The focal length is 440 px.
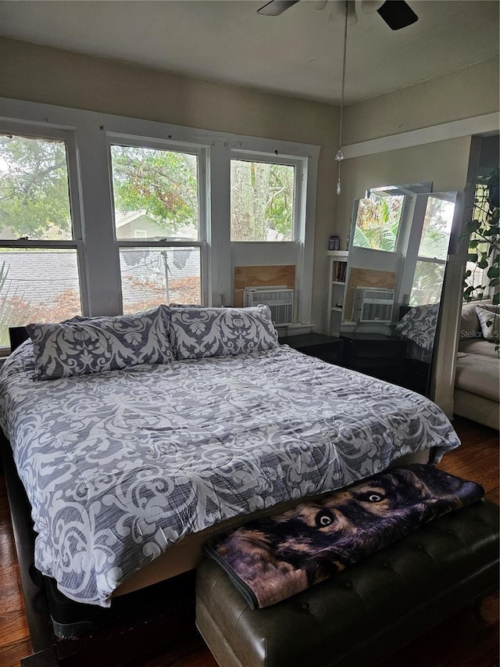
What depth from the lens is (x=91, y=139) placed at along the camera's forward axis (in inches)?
115

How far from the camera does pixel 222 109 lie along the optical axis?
3.36 meters

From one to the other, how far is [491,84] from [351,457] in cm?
260

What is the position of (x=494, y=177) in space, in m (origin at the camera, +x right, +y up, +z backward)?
(1.65, 1.05, -2.95)

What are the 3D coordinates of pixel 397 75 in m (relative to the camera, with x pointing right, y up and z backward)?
(1.04, 1.81, -3.08)

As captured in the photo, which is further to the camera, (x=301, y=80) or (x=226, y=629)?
(x=301, y=80)

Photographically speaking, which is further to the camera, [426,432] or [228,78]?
[228,78]

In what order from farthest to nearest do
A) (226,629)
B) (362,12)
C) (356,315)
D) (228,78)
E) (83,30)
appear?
(356,315)
(228,78)
(83,30)
(362,12)
(226,629)

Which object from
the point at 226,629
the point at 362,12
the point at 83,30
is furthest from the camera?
the point at 83,30

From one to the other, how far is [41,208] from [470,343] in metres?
3.57

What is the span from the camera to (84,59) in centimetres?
280

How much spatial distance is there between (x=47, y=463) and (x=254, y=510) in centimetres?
76

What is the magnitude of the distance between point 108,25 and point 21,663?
288 cm

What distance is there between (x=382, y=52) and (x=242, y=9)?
0.99m

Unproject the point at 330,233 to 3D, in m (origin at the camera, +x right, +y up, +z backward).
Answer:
(0.76, 0.94, -4.12)

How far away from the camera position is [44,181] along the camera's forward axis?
2.87m

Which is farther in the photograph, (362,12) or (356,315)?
(356,315)

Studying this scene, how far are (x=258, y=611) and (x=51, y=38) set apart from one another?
3.07 m

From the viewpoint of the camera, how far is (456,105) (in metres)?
3.03

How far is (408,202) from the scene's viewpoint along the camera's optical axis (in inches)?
132

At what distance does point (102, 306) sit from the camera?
315 cm

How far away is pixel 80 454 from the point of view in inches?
62.8

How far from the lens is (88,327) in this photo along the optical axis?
105 inches
